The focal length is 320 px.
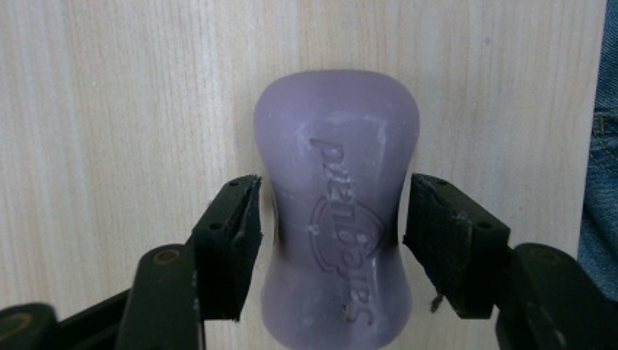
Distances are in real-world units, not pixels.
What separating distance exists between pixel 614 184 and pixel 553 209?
0.190 ft

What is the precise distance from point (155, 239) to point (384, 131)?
3.87 inches

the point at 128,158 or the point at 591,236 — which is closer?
the point at 128,158

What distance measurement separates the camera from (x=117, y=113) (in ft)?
0.378

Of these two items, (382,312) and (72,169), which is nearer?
(382,312)

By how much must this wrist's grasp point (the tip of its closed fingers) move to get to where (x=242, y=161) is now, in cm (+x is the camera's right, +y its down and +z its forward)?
(-3.5, -1.3, 0.6)

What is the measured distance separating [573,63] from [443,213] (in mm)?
91

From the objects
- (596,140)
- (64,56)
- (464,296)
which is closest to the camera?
(464,296)

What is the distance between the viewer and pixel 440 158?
0.121 meters

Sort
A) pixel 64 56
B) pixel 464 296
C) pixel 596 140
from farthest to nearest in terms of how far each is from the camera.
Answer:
pixel 596 140
pixel 64 56
pixel 464 296

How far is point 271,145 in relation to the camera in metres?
0.080

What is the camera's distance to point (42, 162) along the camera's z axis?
117mm

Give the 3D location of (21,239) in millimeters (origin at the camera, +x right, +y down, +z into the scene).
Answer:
(-112, 25, 122)

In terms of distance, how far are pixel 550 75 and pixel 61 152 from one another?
18.4 centimetres

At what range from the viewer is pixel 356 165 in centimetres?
7.6

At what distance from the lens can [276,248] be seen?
8.9 centimetres

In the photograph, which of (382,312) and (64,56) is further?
(64,56)

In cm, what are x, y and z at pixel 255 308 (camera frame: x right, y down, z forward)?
(-2.0, 5.0, 11.9)

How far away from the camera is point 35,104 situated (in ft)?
0.373

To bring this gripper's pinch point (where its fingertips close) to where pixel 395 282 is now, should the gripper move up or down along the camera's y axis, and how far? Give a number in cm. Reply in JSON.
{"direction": "down", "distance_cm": 2.2}

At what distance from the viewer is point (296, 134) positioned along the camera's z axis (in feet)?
0.250

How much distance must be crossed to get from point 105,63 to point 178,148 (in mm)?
39

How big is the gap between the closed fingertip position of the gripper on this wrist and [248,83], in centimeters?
5.1

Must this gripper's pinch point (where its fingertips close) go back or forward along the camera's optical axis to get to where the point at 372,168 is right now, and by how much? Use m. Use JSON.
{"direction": "back", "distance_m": 0.037}

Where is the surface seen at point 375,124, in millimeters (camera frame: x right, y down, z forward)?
(16, -12, 75)

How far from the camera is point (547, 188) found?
124mm

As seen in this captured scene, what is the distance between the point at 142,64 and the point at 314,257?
0.300 feet
